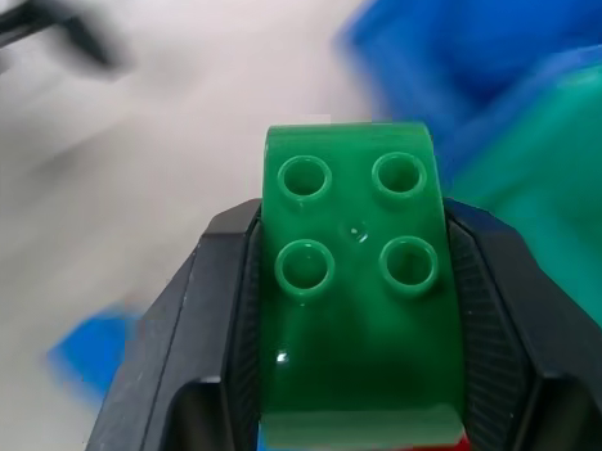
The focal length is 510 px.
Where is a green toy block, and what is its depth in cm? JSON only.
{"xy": [356, 279], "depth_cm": 8.0}
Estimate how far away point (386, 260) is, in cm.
8.0
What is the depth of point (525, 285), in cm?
6.5
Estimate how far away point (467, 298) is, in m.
0.073
